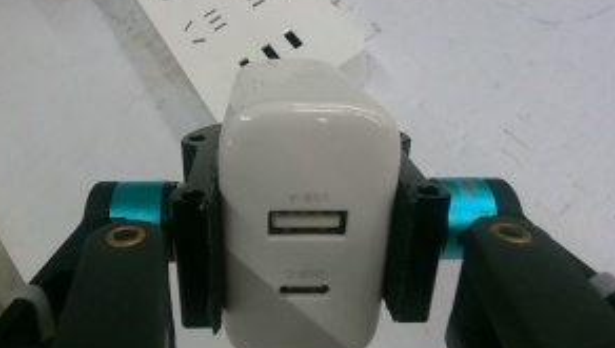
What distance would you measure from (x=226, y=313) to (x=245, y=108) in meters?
0.05

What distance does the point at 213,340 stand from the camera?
0.21 meters

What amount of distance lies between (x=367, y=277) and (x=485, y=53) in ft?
0.67

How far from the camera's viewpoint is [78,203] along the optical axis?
0.821ft

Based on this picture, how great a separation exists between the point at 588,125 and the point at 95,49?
0.29m

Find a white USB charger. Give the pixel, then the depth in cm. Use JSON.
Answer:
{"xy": [304, 220], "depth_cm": 9.2}

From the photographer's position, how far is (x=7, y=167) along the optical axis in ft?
0.87

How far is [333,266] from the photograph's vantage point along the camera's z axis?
0.10 meters

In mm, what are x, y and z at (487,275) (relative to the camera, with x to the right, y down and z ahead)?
(26, 15, 71)

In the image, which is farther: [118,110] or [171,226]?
[118,110]

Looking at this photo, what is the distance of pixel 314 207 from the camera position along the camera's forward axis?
90 millimetres

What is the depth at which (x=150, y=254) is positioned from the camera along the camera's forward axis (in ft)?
0.23

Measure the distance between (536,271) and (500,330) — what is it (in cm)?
1.1

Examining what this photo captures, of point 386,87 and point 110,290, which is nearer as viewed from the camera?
point 110,290

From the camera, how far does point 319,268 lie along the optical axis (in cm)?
9.6

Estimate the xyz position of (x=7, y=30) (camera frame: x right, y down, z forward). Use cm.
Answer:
(-22.1, -10.6, 31.5)

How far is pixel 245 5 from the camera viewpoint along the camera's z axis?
0.26m

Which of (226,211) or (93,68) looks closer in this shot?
(226,211)
